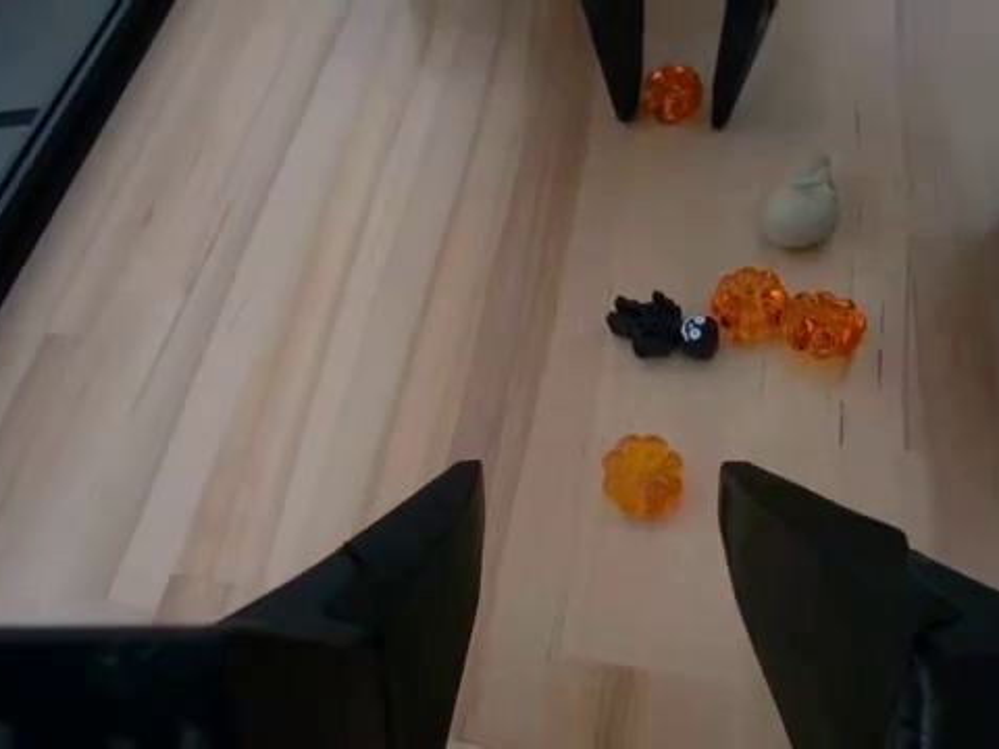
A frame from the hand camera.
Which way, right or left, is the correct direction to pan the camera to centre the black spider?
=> right
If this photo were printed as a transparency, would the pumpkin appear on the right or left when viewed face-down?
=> left
